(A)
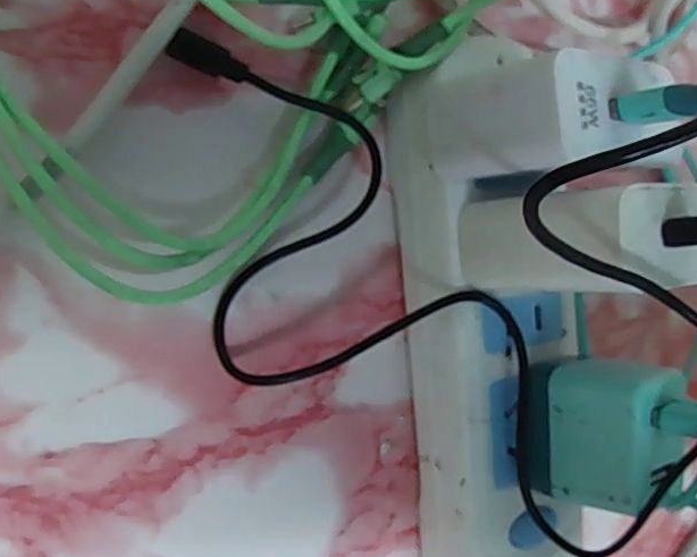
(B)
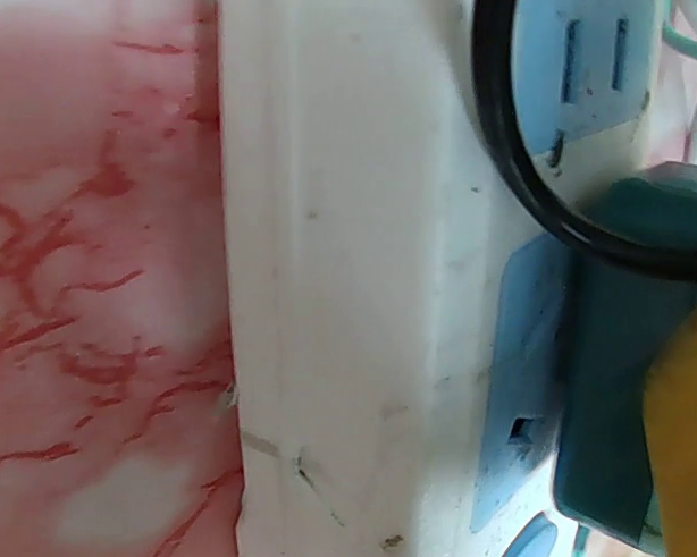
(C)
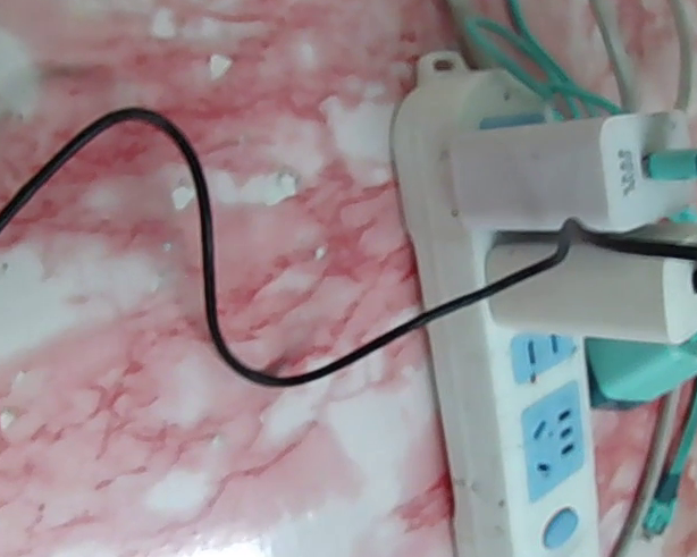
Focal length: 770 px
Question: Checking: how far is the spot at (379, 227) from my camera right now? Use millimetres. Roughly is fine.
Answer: 233 millimetres

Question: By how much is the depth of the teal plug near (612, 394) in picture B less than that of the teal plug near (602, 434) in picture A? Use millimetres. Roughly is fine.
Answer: 123 millimetres

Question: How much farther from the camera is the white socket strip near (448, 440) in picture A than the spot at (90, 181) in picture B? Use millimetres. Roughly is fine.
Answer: 160 millimetres

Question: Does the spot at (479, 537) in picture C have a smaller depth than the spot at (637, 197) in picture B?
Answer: No

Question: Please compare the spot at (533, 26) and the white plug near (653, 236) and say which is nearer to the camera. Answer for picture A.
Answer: The white plug near (653, 236)

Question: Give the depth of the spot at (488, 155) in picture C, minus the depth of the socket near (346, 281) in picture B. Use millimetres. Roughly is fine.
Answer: 135 millimetres

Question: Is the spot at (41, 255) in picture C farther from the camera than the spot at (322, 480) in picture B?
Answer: Yes

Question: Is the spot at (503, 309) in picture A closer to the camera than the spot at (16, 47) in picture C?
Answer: No

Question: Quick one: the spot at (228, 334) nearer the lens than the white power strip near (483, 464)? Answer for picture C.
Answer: Yes

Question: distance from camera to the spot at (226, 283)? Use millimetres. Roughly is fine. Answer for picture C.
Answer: 199 millimetres

